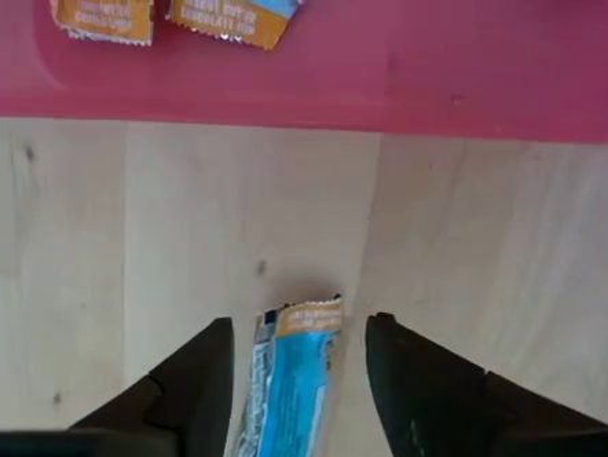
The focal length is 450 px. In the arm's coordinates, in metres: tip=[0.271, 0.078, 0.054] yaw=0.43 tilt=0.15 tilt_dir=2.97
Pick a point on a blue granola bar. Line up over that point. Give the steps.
Blue granola bar: pixel (286, 386)
Going straight down, the gripper lands at: (303, 259)
Offset right in the picture ≈ -0.004 m
Offset up in the picture ≈ -0.041 m
Picture right, in the arm's axes = (cos(yaw), sin(yaw)) = (cos(0.43), sin(0.43)) = (0.909, 0.417)
Picture up, in the arm's axes = (-sin(yaw), cos(yaw)) = (-0.417, 0.909)
Move = offset right · picture right + offset up · picture up = -0.004 · (0.909, 0.417) + (-0.041) · (-0.417, 0.909) = (0.013, -0.039) m
Goal = tip + move = (0.271, 0.078) + (0.013, -0.039) = (0.284, 0.039) m
Distance to move = √(0.013² + (-0.039)²) = 0.041 m
Already lined up (within 0.02 m)? 0.041 ≥ 0.02, so no
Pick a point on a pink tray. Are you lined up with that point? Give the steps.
Pink tray: pixel (362, 83)
Going straight down, the gripper lands at: (303, 259)
Offset right in the picture ≈ 0.018 m
Offset up in the picture ≈ 0.062 m
Picture right, in the arm's axes = (cos(yaw), sin(yaw)) = (cos(0.43), sin(0.43)) = (0.909, 0.417)
Picture up, in the arm's axes = (-sin(yaw), cos(yaw)) = (-0.417, 0.909)
Move = offset right · picture right + offset up · picture up = 0.018 · (0.909, 0.417) + 0.062 · (-0.417, 0.909) = (-0.009, 0.064) m
Goal = tip + move = (0.271, 0.078) + (-0.009, 0.064) = (0.262, 0.142) m
Distance to move = √((-0.009)² + 0.064²) = 0.065 m
Lined up (within 0.02 m)? 0.065 ≥ 0.02, so no
